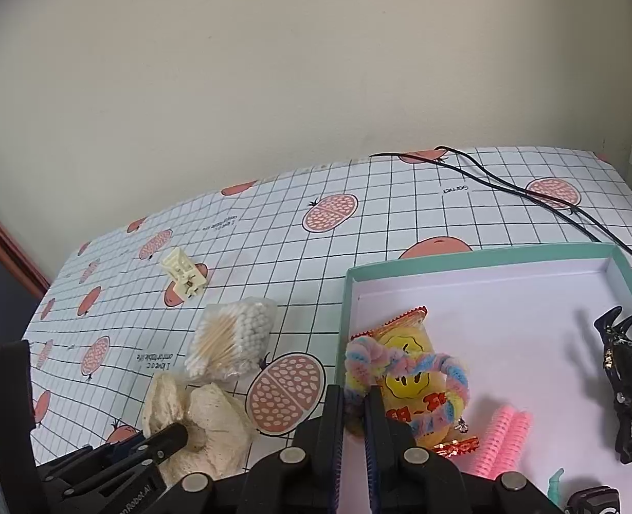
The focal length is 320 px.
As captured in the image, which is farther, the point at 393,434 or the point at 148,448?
the point at 148,448

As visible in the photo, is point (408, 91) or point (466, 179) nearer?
point (466, 179)

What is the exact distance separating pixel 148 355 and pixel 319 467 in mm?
312

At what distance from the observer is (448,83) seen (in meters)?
0.37

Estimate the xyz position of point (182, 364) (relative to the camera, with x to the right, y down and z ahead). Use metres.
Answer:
(-0.135, 0.100, 0.282)

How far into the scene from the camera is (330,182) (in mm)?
421

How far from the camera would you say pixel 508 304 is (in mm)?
203

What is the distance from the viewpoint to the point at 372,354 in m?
0.13

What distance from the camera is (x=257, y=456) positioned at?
19.0 centimetres

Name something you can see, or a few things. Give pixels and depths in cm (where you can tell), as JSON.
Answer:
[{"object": "pink comb", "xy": [501, 442], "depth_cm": 12.2}, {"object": "smiley charm", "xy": [411, 382]}, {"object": "black cable", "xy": [551, 196]}, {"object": "teal tray", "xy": [477, 257], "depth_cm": 21.8}]

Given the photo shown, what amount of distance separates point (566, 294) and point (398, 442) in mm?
204

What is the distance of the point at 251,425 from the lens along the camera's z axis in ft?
0.68

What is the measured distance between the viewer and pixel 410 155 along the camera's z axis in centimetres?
40.3

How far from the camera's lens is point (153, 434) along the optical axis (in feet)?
0.56

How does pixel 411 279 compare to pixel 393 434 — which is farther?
pixel 411 279

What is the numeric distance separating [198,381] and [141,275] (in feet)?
0.90

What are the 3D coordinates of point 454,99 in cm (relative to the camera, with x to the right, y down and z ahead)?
(18.6, -23.4, 38.1)

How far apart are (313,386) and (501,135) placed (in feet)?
1.41
